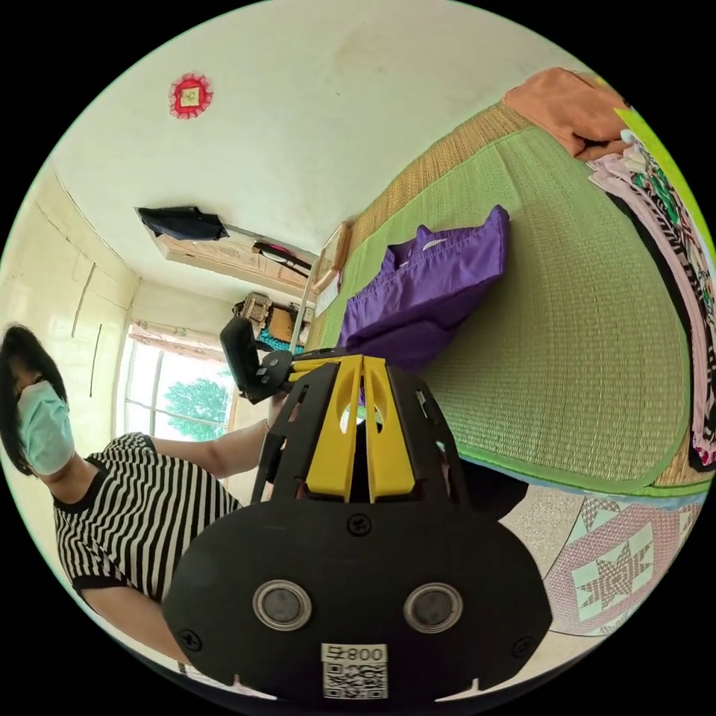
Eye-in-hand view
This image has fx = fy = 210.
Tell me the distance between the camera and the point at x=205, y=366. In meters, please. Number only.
2.693
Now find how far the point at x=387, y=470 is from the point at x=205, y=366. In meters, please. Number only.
3.561
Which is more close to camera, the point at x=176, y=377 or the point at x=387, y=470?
point at x=387, y=470
